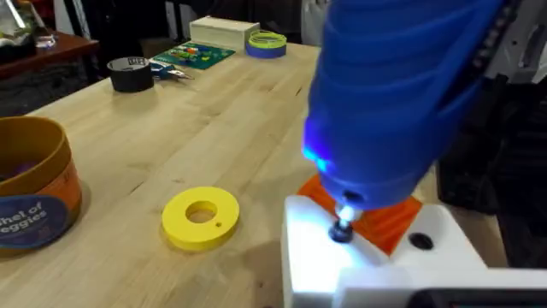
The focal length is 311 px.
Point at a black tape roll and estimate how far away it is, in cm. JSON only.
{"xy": [133, 72], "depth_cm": 64.1}
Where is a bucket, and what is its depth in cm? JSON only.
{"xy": [34, 183], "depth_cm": 29.5}
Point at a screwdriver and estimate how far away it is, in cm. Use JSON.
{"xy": [402, 95], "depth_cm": 10.2}
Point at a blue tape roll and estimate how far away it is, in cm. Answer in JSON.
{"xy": [267, 52], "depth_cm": 86.1}
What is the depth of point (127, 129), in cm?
54.3
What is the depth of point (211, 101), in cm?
64.0
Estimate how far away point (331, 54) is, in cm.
10.9
